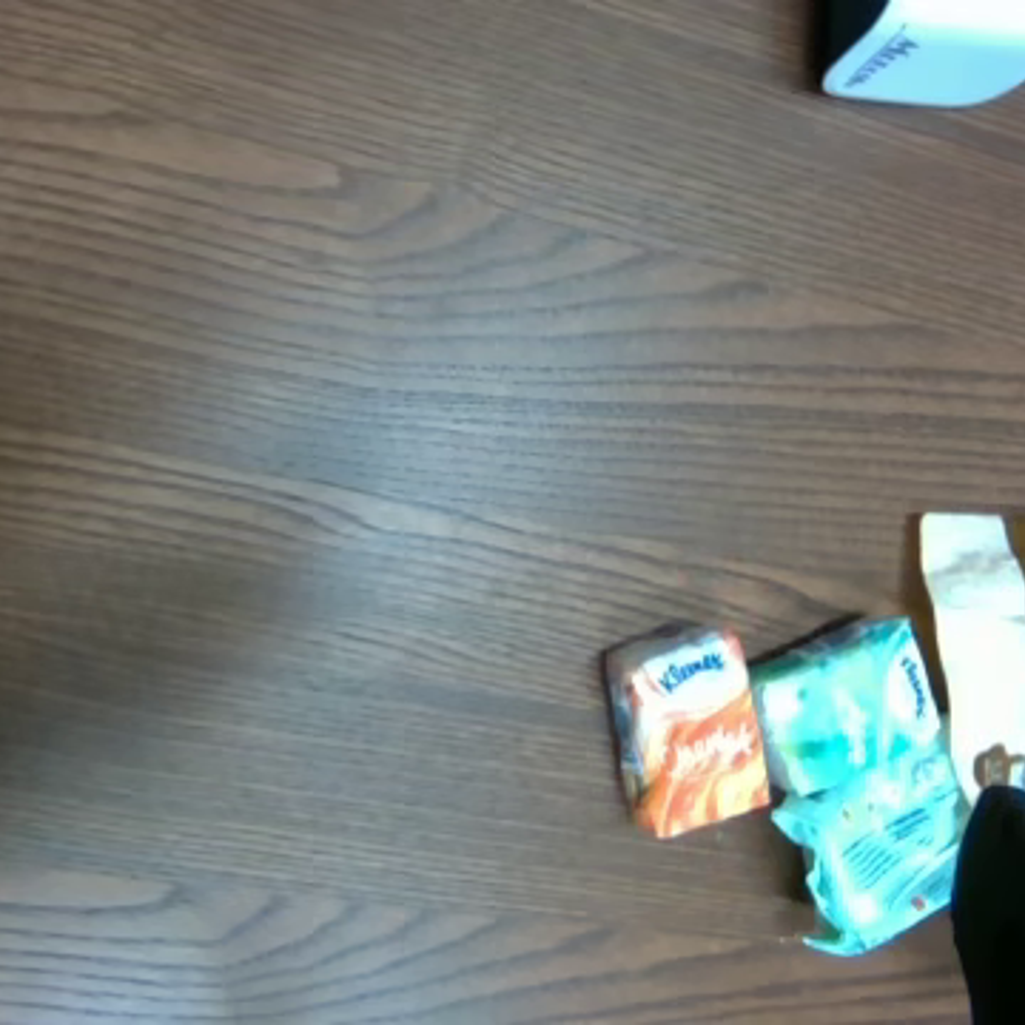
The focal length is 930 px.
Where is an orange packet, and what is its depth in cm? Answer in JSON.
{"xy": [679, 687], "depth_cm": 36.1}
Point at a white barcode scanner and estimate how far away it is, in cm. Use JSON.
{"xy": [926, 52], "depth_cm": 36.6}
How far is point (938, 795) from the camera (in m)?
0.392
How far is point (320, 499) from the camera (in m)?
0.361
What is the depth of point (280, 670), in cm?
36.0
